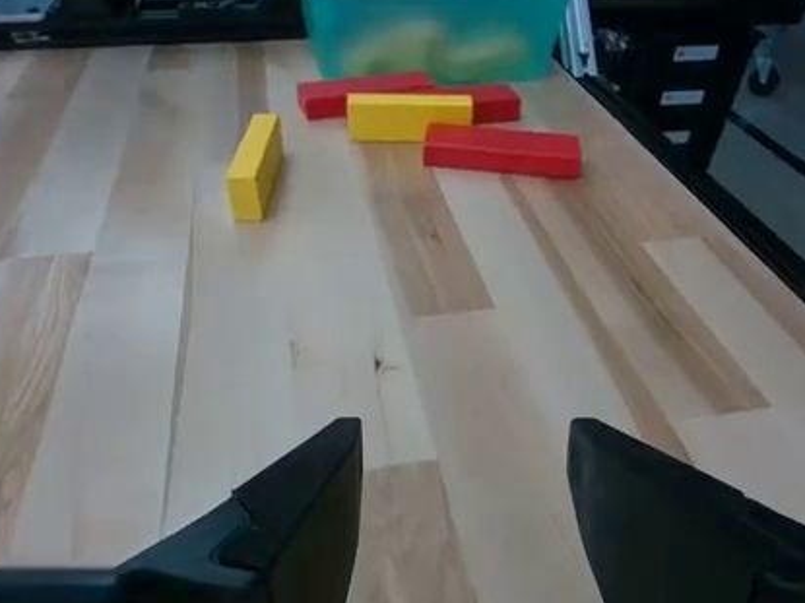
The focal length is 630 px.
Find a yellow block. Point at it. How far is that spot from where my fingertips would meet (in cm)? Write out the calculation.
Where the fingertips would meet: pixel (469, 450), depth ~ 11.0 cm
Yellow block: pixel (390, 115), depth ~ 37.8 cm
Forward = object depth - fingertip depth = 37.8 - 11.0 = 26.8 cm
Right of the fingertips ~ -2.2 cm
Down from the fingertips ~ -15.5 cm
Distance = sqrt(forward**2 + right**2 + down**2) = sqrt(26.8**2 + (-2.2)**2 + (-15.5)**2) = 31.0 cm
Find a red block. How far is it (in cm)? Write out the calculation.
Pixel: (493, 150)
Edge pixels: (426, 144), (580, 157)
Size in the image = sqrt((580 - 426)**2 + (157 - 144)**2) = 155 px
Actual size ~ 8.7 cm
Distance from the camera = focal length * actual size / size in the image = 630 * 8.7 / 155 = 35.4 cm
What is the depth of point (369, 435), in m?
0.22
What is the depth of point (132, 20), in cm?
49.4
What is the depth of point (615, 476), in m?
0.09
